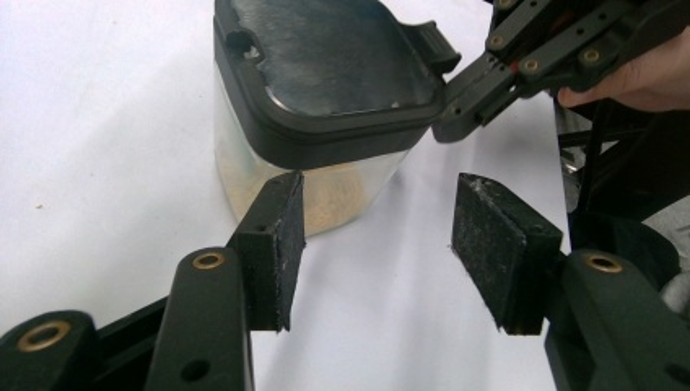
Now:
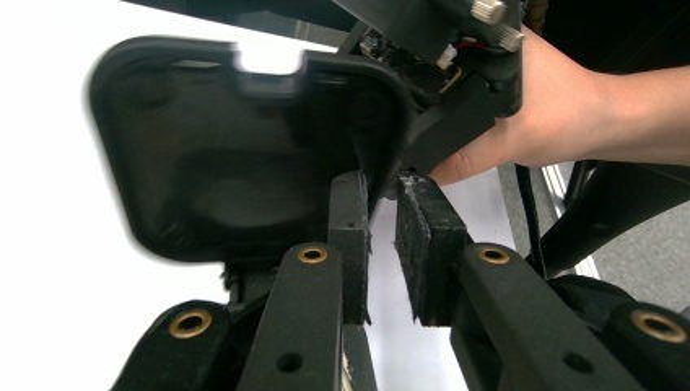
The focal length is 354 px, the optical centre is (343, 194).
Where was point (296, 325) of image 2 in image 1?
on the gripper
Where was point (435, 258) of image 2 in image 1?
on the gripper
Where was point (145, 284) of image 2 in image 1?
hidden
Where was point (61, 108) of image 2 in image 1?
out of view
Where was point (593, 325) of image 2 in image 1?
on the gripper
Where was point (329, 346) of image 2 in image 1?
on the gripper
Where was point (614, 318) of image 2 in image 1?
on the gripper
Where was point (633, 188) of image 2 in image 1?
[683, 147]
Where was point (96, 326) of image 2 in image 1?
[210, 76]
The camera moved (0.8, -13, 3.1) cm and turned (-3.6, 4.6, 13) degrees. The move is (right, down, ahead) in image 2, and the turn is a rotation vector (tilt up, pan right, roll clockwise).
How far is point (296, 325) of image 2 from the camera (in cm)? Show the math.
Same point in image 1: it moves with the camera, so can't triangulate
Depth: about 5.6 cm
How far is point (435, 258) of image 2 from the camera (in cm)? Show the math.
Same point in image 1: it moves with the camera, so can't triangulate
Depth: about 7.8 cm
